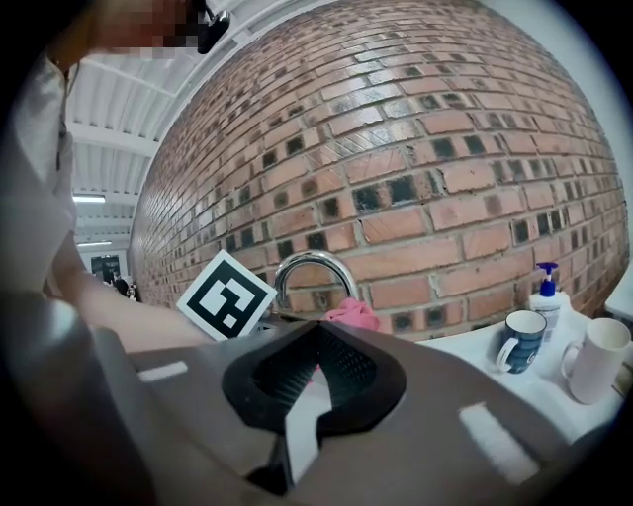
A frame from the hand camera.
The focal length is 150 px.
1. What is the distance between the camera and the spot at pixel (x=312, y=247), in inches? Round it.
approx. 12 in
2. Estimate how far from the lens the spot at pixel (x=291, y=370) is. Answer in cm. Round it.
approx. 7 cm
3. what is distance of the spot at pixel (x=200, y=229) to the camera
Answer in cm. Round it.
approx. 49 cm
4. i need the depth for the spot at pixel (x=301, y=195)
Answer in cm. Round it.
approx. 31 cm
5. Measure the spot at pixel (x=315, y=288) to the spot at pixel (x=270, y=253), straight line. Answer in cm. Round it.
approx. 14 cm
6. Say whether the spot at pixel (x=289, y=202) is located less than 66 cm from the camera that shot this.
yes
